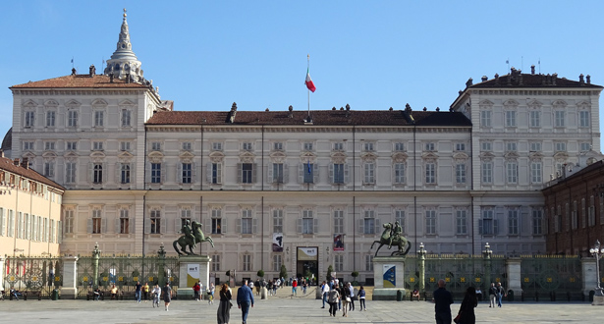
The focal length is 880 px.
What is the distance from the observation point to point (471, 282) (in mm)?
50969

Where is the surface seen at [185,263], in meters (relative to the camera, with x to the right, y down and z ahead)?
(-6.73, 5.85, 50.69)

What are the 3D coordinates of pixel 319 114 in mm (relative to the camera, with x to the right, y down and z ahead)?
(1477, -3978, 73562)

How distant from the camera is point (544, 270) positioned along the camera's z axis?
1981 inches

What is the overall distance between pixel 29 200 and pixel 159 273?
16307mm

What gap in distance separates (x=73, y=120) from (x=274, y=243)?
749 inches

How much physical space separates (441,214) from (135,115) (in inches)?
1022

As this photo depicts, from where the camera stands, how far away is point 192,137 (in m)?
71.3

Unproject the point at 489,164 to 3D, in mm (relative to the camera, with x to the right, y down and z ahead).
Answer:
(15095, 198, 70875)

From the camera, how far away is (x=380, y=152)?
235 feet

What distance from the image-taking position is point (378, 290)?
5003 centimetres

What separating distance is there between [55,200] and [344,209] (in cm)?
2275

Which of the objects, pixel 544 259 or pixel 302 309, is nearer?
pixel 302 309

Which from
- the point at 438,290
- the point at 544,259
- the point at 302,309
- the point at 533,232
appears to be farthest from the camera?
the point at 533,232

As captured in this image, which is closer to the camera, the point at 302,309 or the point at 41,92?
the point at 302,309

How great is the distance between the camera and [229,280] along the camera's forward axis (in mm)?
67562

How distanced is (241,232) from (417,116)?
1739 cm

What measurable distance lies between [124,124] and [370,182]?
20.5 m

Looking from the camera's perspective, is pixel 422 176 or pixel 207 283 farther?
pixel 422 176

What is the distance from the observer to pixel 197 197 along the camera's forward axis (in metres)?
70.8

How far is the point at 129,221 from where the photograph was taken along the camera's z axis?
70.4 metres

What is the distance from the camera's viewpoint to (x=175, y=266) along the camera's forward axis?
52781 mm

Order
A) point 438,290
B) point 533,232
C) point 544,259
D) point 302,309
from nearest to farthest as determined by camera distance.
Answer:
point 438,290 < point 302,309 < point 544,259 < point 533,232
